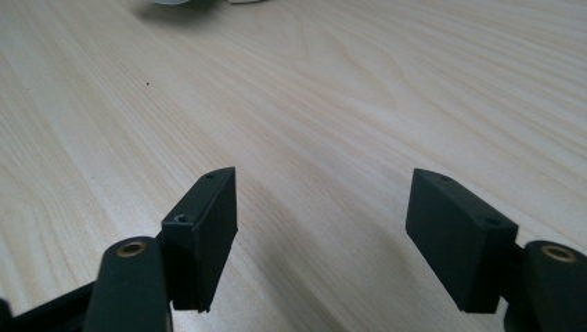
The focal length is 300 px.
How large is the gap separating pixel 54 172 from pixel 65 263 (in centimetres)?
5.1

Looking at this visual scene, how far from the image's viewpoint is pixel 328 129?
0.144m

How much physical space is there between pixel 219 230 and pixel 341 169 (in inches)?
2.69

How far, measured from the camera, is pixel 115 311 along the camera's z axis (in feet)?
0.161

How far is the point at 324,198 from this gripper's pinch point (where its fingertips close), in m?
0.017

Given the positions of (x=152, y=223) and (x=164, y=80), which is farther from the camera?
(x=164, y=80)

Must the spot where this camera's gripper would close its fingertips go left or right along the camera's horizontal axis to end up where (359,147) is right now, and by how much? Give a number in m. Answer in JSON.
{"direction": "right", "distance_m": 0.021}

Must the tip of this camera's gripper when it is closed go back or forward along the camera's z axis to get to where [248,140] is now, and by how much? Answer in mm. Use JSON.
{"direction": "forward", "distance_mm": 33}

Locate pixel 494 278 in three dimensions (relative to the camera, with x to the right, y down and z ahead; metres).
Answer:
(0.043, 0.024, 0.064)

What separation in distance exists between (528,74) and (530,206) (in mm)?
74

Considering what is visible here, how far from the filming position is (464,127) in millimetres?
138

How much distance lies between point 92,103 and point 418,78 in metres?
0.180

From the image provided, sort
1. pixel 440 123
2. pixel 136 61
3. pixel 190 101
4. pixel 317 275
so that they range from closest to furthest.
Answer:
1. pixel 317 275
2. pixel 440 123
3. pixel 190 101
4. pixel 136 61

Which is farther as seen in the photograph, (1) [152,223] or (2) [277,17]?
(2) [277,17]

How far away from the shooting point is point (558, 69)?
0.148 meters

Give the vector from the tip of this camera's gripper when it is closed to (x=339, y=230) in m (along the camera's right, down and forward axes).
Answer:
(0.010, 0.019, 0.007)

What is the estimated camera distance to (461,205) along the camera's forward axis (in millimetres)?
70

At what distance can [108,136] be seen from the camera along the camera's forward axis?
0.156 meters

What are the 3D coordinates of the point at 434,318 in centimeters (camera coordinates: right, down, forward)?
(4.8, 5.2, 10.1)

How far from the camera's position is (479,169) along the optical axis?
0.416 feet

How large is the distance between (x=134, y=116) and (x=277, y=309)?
0.123 meters

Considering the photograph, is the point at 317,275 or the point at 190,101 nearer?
the point at 317,275

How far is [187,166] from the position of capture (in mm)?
142

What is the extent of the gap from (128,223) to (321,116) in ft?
0.330

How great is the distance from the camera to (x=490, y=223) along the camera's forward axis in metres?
0.063

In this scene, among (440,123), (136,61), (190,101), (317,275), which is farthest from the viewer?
(136,61)

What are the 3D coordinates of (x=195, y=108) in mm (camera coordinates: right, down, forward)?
(-52, -30, 160)
